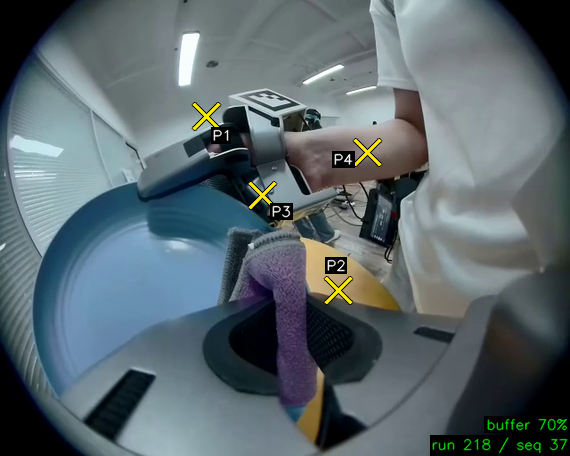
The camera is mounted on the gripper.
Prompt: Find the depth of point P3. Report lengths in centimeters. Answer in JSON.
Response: {"result_cm": 11}

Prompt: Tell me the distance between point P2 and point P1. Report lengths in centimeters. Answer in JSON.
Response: {"result_cm": 429}

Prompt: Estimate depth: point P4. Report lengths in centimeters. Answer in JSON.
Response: {"result_cm": 13}

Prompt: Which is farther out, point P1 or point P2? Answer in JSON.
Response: {"result": "point P1"}

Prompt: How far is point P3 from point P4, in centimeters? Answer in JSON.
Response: {"result_cm": 13}

